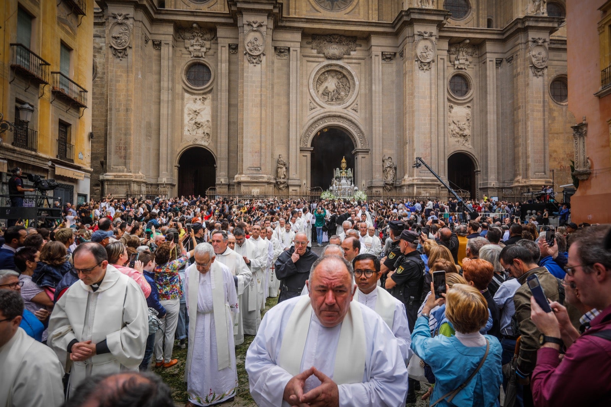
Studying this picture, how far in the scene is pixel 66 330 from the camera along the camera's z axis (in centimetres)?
342

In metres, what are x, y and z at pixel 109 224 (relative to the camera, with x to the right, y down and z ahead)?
(-4.03, 0.43, 7.83)

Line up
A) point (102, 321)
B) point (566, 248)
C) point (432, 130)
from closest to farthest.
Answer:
point (102, 321)
point (566, 248)
point (432, 130)

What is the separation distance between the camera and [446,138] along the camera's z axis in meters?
30.5

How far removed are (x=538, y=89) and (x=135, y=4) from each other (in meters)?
29.8

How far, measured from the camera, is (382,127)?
30312 mm

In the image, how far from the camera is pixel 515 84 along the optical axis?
98.6 feet

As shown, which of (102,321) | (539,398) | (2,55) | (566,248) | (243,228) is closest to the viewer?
(539,398)

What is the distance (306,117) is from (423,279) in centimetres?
2638

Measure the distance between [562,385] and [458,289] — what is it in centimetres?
101

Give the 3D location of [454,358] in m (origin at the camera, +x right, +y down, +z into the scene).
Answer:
(1.09, 1.14, 2.80)

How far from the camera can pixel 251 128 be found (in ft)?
88.8

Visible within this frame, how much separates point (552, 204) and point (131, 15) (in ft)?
92.8

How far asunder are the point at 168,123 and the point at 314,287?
2856cm

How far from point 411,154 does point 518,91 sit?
399 inches

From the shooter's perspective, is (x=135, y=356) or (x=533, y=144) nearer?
(x=135, y=356)

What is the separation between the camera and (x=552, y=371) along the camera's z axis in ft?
6.81

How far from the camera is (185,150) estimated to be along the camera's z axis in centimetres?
2931

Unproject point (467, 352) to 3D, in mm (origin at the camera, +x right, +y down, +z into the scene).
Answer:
(1194, 1099, 2807)

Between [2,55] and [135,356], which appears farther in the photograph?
[2,55]

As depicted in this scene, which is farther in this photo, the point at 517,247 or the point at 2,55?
the point at 2,55

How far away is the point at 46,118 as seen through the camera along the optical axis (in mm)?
15922

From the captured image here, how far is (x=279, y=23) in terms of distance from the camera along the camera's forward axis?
28781 mm
